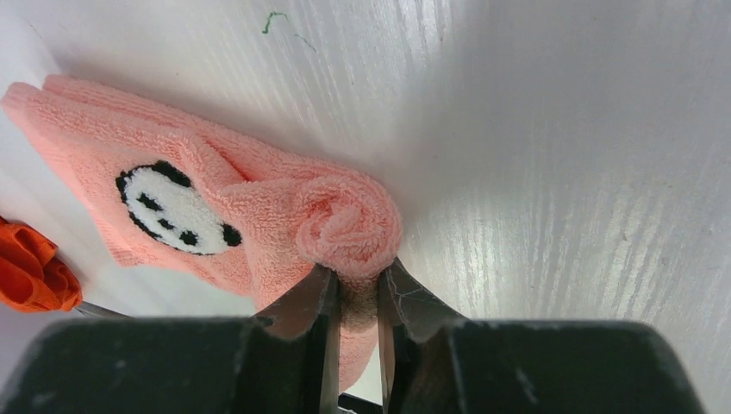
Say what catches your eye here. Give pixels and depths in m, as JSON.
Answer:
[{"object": "small roll", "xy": [349, 220], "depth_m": 0.125}, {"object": "pale pink panda towel", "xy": [172, 185], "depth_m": 0.155}]

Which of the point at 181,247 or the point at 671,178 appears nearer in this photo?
the point at 671,178

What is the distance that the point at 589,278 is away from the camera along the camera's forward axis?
0.126 metres

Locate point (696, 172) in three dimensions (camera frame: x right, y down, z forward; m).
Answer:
(0.080, -0.009, 0.089)

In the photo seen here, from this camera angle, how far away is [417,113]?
109mm

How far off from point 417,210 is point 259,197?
0.059 metres

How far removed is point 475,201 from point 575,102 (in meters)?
0.043

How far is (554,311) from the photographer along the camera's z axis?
5.70 inches

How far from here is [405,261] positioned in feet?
0.531

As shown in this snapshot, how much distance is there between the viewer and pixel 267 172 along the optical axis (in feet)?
0.461

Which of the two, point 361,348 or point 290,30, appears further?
point 361,348

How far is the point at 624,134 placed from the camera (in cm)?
9.0

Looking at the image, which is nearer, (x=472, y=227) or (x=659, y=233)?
(x=659, y=233)

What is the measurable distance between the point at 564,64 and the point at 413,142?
0.151 feet

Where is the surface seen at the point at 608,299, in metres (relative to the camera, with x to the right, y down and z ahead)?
(0.085, 0.032, 0.129)

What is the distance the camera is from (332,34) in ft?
0.338

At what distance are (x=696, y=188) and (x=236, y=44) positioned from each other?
0.135m

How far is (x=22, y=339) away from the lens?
590mm
